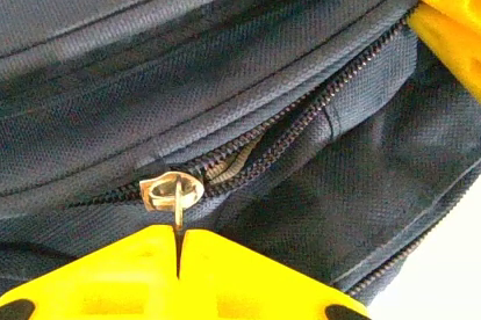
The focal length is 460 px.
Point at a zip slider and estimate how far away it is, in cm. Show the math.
Position in the image: (172, 191)
Edges: (157, 210), (182, 172)
Apparent size = sqrt((182 - 157)**2 + (210 - 172)**2) = 45 px
Real size ~ 1.1 cm
Depth = focal length * real size / apparent size = 460 * 1.1 / 45 = 11.2 cm
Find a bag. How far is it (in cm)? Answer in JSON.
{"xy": [51, 23], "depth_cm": 9.9}
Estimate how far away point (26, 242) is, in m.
0.123
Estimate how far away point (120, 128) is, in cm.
10.9
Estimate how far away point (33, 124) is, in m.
0.111
